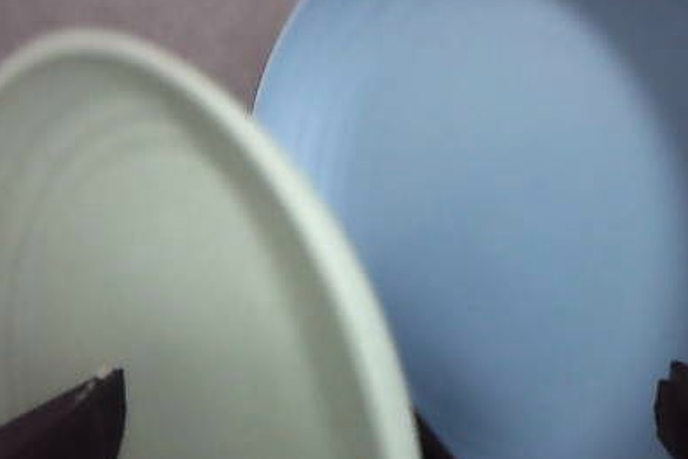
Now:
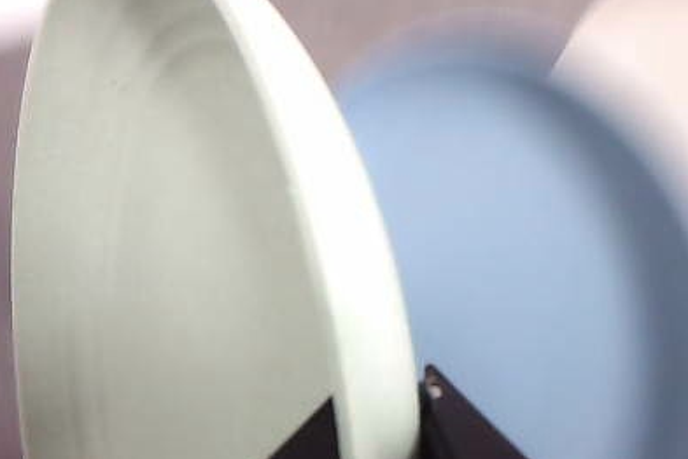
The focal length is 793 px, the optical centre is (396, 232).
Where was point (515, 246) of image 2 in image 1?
[550, 130]
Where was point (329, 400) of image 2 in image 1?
moved
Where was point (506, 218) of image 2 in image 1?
[538, 99]
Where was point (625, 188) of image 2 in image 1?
[683, 38]
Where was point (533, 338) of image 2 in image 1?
[575, 234]
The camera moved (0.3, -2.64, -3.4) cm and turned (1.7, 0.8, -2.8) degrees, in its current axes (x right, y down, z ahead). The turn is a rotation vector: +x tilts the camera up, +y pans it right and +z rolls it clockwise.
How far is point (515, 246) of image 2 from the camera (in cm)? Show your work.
Same point in image 1: (550, 130)
Lens distortion: small
Without the rotation = (550, 130) rotated by (-1.7, -0.8, 2.8) degrees = (542, 161)
Parallax in y = 161 − 246 = -85 px
Pixels from centre = 161 − 232 = -71 px
Depth = (focal length × move down − pixels from centre × move ahead) / parallax = (793 × (-2.64) − (-71) × (-3.4)) / (-85) = (-2093.52 − 241.4) / (-85) = -2334.92 / (-85) = 27.5 cm
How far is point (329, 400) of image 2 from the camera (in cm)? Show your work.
Same point in image 1: it moved, so can't triangulate
Estimated depth ≈ 11.7 cm
